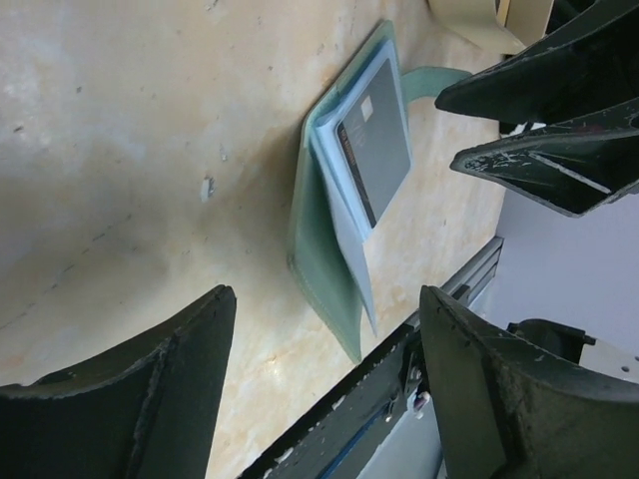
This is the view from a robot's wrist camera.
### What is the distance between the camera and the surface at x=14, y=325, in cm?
About 11.7 centimetres

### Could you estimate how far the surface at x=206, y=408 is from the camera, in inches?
About 4.4 inches

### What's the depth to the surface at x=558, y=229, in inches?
About 27.5 inches

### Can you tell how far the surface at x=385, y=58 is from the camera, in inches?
About 8.6 inches

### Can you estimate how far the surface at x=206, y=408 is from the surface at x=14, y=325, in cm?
About 5.7 centimetres

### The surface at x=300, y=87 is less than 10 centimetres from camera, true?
No

